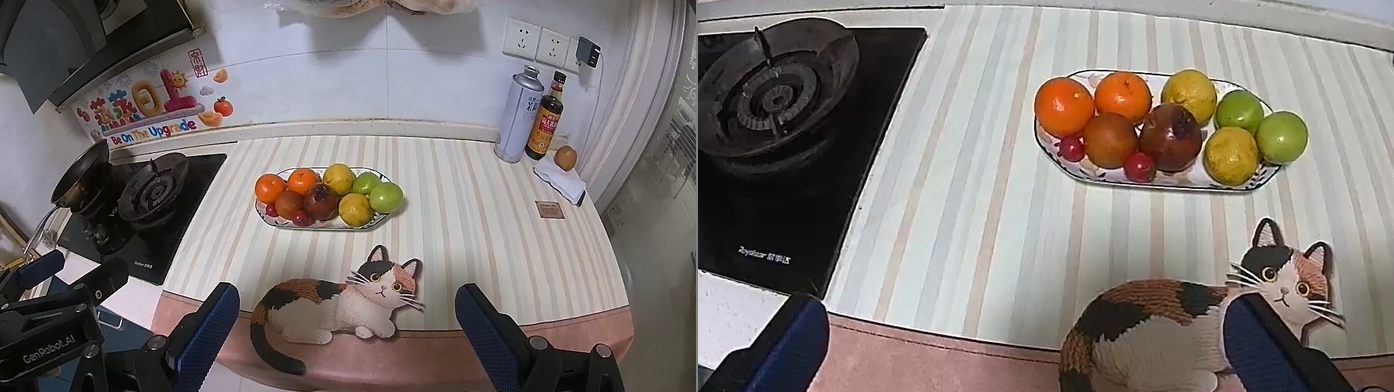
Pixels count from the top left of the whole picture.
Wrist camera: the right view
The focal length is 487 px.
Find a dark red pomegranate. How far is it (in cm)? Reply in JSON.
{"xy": [1170, 135], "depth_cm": 44.3}
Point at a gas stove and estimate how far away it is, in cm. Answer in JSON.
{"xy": [766, 107], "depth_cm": 56.1}
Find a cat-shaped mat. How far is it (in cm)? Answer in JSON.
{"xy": [1186, 325], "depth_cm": 39.6}
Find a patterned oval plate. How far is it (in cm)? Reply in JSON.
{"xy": [1245, 182], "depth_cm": 44.8}
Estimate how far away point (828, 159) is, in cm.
52.3
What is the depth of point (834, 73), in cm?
57.1
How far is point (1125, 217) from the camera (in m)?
0.467
